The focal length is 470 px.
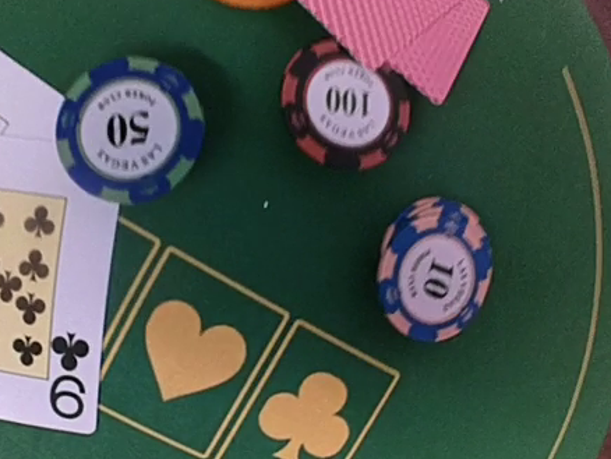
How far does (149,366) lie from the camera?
133mm

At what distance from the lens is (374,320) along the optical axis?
0.153m

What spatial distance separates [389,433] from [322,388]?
3.2cm

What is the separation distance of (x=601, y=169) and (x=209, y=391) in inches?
7.27

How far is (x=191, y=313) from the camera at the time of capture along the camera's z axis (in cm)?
13.7

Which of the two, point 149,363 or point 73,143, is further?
point 149,363

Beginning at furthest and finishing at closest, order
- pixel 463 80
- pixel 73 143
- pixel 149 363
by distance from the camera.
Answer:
pixel 463 80 > pixel 149 363 > pixel 73 143

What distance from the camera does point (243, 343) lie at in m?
0.141

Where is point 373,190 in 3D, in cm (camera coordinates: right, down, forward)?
(2.2, -1.3, 15.2)

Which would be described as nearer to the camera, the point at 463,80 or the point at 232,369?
the point at 232,369

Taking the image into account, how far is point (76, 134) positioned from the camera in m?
0.112

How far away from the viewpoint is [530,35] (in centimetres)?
17.1

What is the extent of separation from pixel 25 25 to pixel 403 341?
0.532 ft

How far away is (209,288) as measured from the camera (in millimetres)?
139

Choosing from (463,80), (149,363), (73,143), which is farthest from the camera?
(463,80)

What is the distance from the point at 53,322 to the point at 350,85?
0.370ft

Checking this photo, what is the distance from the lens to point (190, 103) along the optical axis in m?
0.120

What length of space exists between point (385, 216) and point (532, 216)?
0.211ft

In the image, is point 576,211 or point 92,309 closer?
point 92,309

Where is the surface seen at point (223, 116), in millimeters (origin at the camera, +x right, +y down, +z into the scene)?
(-24, -34, 139)

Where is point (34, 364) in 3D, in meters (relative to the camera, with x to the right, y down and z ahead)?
(-0.082, 0.040, 0.123)

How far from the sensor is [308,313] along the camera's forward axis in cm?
14.7

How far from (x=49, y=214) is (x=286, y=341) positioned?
0.270 ft
